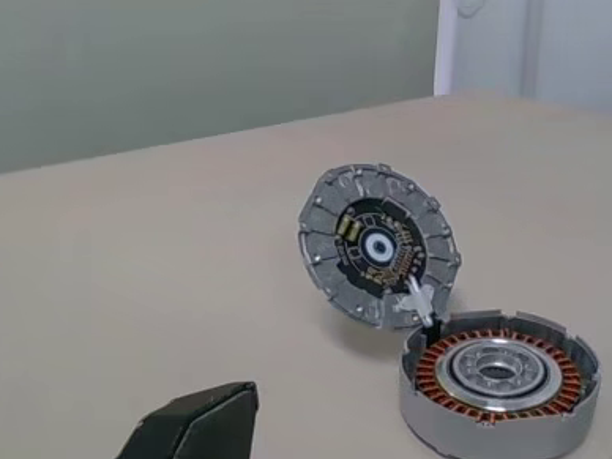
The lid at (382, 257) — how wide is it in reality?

Approximately 8 cm.

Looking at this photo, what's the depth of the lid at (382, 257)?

Approximately 30 cm.

